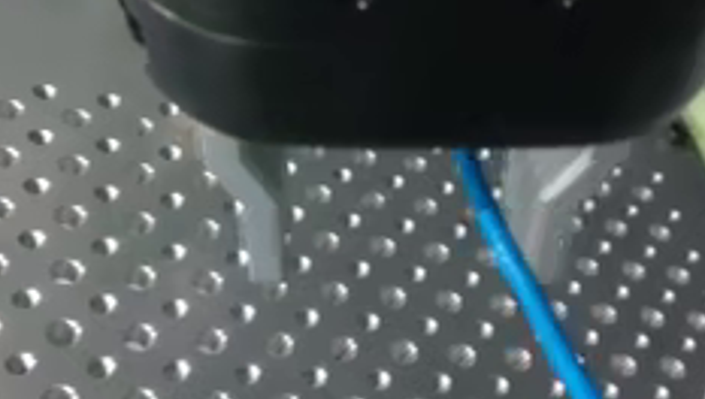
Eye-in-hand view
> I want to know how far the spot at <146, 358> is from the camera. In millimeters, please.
247 millimeters.
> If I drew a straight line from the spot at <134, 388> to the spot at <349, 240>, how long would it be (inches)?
3.5 inches
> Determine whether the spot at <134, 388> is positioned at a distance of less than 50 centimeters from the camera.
yes
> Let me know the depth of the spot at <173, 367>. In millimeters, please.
Close to 250 millimeters.
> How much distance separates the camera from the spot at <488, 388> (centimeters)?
I'd estimate 28.1 centimeters.
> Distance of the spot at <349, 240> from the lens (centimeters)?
Around 29.9 centimeters.
